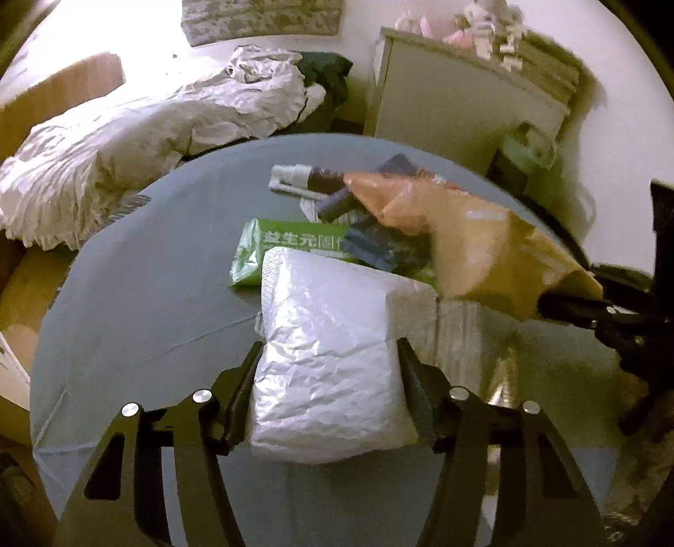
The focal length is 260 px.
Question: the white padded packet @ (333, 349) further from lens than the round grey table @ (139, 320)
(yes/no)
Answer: No.

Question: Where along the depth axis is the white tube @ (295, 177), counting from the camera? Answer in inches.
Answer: 8.6 inches.

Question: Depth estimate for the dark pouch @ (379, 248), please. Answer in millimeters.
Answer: 167 millimeters.

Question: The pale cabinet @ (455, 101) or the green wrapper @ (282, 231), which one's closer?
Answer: The green wrapper.

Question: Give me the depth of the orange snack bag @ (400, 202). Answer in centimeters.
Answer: 16.0 centimeters.

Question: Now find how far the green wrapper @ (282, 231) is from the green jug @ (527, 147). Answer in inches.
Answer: 25.0 inches.

